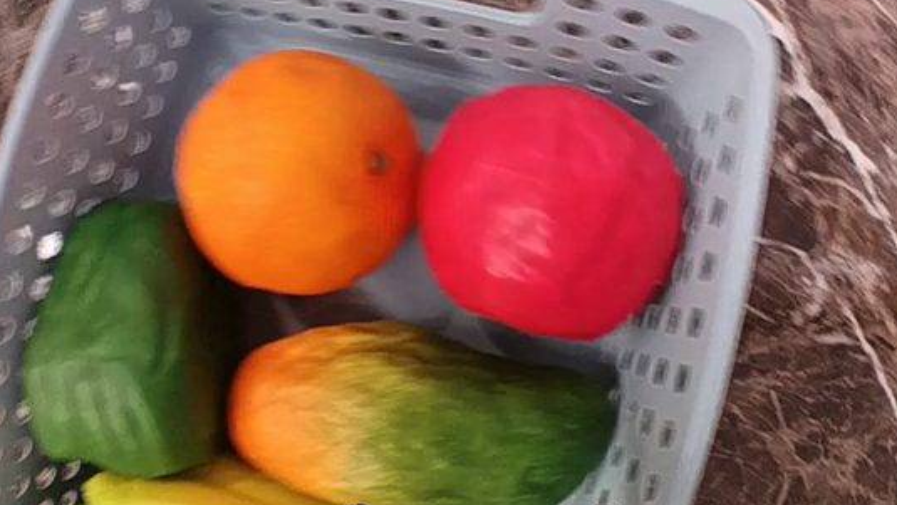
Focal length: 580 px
Operator: Is it true or false that the orange ball @ (297,156) lies on the side of the red ball @ (550,200) opposite the left? Format: JSON
Robot: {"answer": "false"}
Operator: Scanning the image column by column from right to left, which do you reach first, the orange ball @ (297,156) or the red ball @ (550,200)? Format: JSON
Robot: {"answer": "the red ball"}
